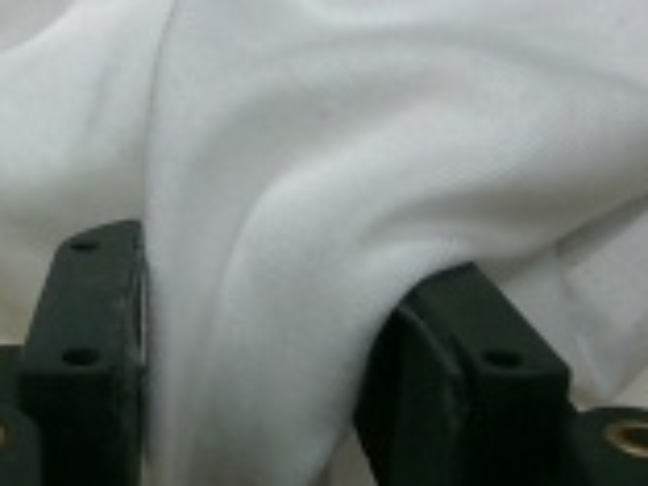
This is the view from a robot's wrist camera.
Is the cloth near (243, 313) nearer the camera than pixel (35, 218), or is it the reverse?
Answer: It looks like the cloth near (243, 313) is nearer.
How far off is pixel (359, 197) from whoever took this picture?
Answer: It's 9 centimetres away.
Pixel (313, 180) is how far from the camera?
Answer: I'd say 9 centimetres.
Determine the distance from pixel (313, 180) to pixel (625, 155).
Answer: I'd say 3 centimetres.
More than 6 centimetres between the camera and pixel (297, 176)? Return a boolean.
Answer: true
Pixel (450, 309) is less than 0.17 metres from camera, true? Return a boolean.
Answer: true
